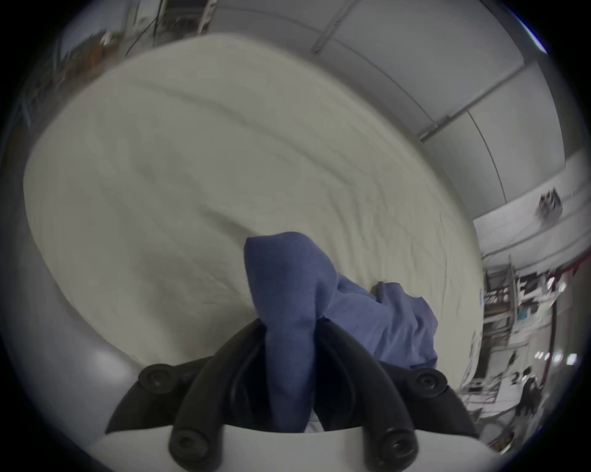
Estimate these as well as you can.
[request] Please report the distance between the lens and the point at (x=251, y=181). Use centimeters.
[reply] 21.7 cm
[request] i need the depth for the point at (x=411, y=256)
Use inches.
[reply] 12.2 in
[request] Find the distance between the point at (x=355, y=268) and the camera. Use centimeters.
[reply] 24.1 cm
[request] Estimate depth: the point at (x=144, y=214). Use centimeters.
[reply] 15.1 cm
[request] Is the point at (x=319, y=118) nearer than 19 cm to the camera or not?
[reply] No
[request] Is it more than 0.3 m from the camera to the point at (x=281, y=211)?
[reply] No
